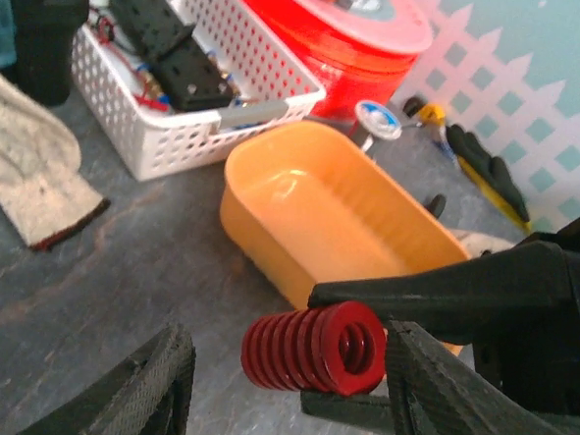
Operator: I'd like the distance from the camera to the spot at pixel (398,403). Use m. Answer in JSON.
Robot: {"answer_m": 0.083}
Operator: What's the camera depth reading for the spot at pixel (556,181) in m? Answer in JSON.
Robot: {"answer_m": 0.569}
Operator: Report the depth value at the spot at pixel (498,200). Use m. Answer in JSON.
Robot: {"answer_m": 0.579}
Operator: What's the range from the camera to the spot at pixel (91,318) in m? Answer in JSON.
Robot: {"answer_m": 0.266}
Operator: Could you estimate how far the spot at pixel (283,167) is from the camera in m? Answer in JSON.
Robot: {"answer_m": 0.427}
Operator: The spot at pixel (171,50) and the spot at pixel (493,71): which one is nearer to the camera? Answer in JSON.
Robot: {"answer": "spot at pixel (171,50)"}
Operator: Length of the straight line joining the spot at pixel (171,50) and the spot at pixel (91,318) in m? Answer in JSON.
Robot: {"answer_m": 0.308}
